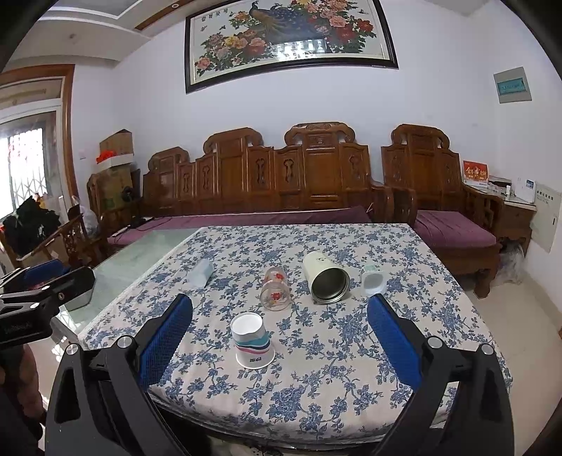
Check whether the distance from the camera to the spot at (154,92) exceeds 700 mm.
Yes.

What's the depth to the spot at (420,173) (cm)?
~131.9 cm.

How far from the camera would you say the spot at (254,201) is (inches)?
~65.0 in.

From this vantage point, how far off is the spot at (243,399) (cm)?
~26.3 cm.

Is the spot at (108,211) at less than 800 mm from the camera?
No.

